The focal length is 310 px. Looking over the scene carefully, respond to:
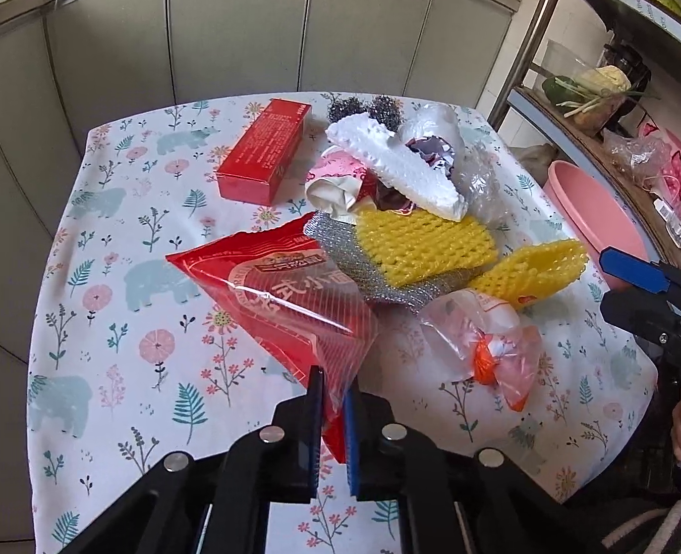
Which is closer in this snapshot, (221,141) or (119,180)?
(119,180)

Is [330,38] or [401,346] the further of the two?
[330,38]

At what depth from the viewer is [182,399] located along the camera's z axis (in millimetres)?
137

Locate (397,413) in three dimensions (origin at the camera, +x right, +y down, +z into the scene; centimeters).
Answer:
(3.1, 7.3, 15.3)

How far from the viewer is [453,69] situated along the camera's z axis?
0.950 meters

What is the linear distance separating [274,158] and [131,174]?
141 mm

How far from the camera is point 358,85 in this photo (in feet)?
3.093

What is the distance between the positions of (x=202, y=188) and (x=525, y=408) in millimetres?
286

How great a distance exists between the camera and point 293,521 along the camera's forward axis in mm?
112

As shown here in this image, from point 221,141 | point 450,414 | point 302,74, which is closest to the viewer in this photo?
point 450,414

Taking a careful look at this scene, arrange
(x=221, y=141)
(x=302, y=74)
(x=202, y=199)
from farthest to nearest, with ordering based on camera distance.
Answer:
(x=302, y=74) > (x=221, y=141) > (x=202, y=199)

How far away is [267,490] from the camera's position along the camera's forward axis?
0.199 ft

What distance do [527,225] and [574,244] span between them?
0.461 ft

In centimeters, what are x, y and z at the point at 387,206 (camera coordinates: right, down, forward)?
(3.1, -4.8, 20.4)

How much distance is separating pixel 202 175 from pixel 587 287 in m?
0.378

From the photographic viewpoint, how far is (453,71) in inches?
37.69

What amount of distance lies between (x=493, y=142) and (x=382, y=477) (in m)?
0.418

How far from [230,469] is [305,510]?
8.7 centimetres

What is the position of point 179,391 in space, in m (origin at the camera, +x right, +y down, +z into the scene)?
(-0.085, 0.059, 0.140)

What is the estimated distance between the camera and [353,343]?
0.391 ft

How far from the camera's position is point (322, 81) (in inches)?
35.19

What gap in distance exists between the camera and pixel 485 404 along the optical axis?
0.163 meters

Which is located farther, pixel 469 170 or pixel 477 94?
pixel 477 94
